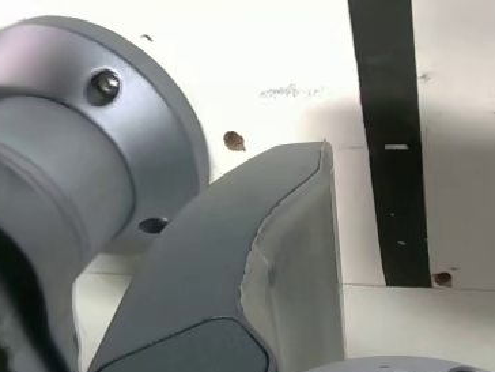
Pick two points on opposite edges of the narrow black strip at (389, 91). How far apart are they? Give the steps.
Actual size: about 1.9 cm
Endpoints: (361, 94), (417, 89)
Size in the image = sqrt((417 - 361)^2 + (94 - 89)^2) = 56 px
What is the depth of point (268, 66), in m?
0.187
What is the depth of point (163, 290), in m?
0.080
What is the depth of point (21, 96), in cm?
18.3
